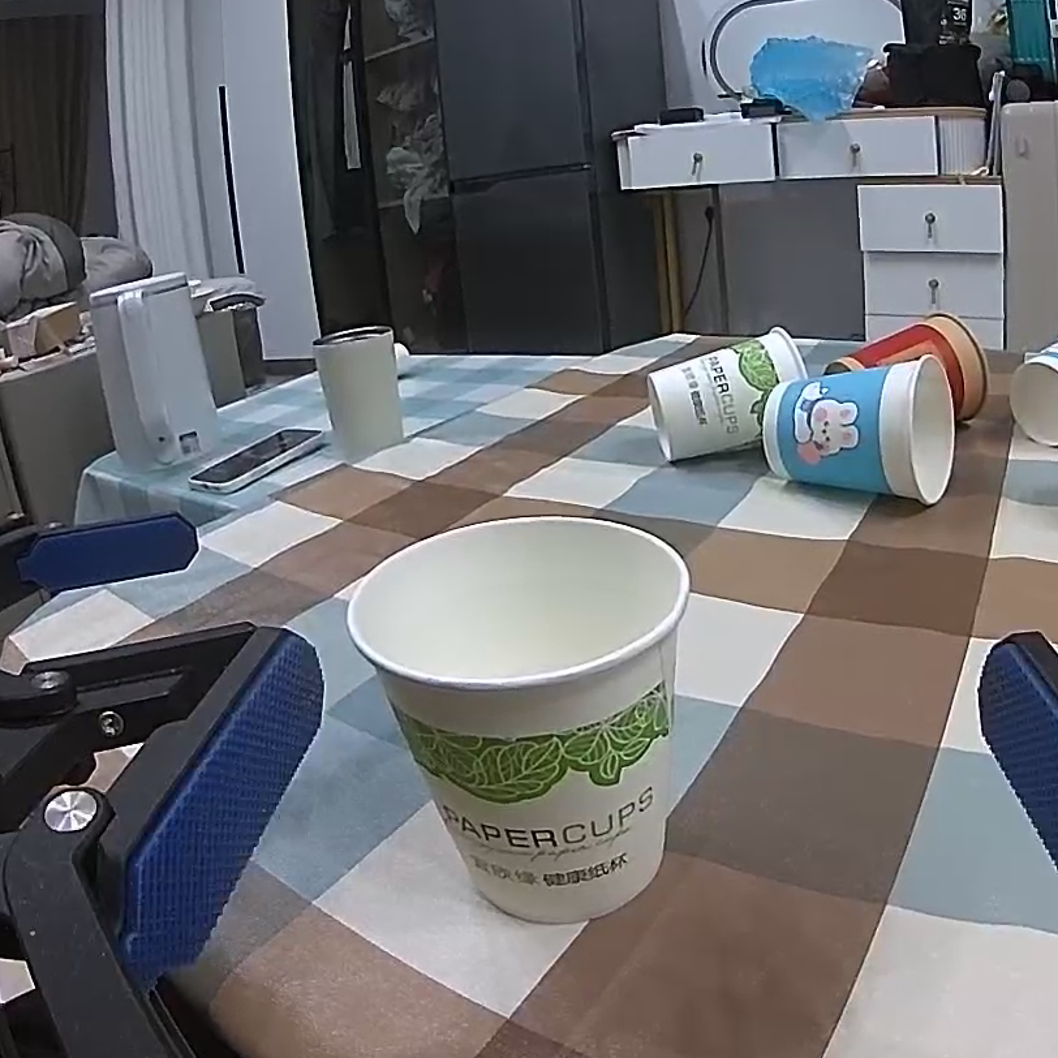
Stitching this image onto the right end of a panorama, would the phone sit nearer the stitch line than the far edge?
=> yes
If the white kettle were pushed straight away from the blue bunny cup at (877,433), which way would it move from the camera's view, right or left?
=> left
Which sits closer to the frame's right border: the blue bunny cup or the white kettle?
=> the blue bunny cup
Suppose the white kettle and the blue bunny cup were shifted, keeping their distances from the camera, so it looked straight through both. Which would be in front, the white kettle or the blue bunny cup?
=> the blue bunny cup
